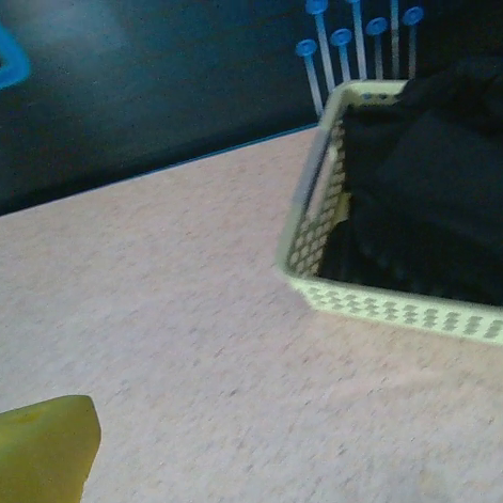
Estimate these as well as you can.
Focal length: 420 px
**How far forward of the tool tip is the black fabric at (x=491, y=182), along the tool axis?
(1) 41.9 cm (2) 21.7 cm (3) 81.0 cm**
2

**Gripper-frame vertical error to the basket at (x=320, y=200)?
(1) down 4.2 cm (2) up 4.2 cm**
1

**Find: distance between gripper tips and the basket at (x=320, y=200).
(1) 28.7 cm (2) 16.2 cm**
1

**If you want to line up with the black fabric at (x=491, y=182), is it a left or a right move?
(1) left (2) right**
2

